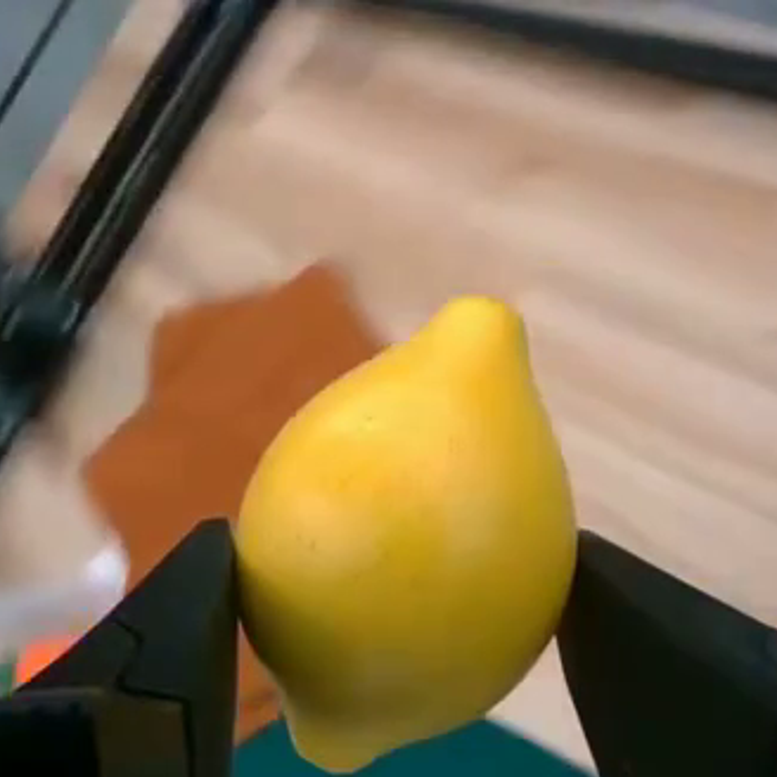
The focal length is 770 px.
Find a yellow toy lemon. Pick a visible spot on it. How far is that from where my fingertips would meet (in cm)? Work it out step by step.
Where the fingertips would meet: at (402, 563), depth ≈ 10.9 cm
Yellow toy lemon: at (406, 529), depth ≈ 8.3 cm
Forward = object depth - fingertip depth = 8.3 - 10.9 = -2.6 cm
Right of the fingertips ≈ -0.2 cm
Down from the fingertips ≈ -0.8 cm
Distance = √(forward² + right² + down²) = √((-2.6)² + (-0.2)² + (-0.8)²) = 2.7 cm
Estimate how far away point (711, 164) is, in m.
0.407
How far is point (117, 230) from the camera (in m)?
0.631
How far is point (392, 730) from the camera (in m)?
0.093
